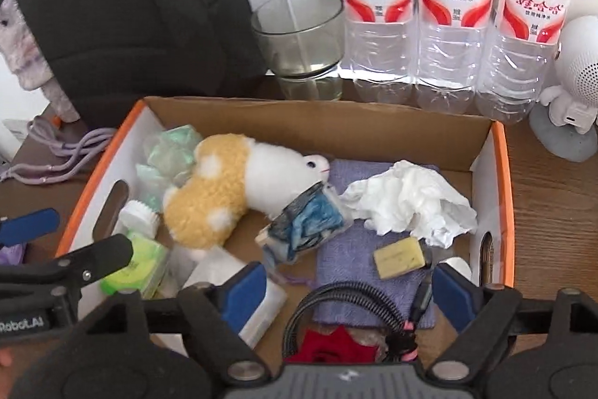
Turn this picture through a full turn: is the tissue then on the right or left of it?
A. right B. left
A
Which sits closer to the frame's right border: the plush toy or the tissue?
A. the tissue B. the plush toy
A
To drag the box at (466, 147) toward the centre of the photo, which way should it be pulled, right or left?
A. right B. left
B
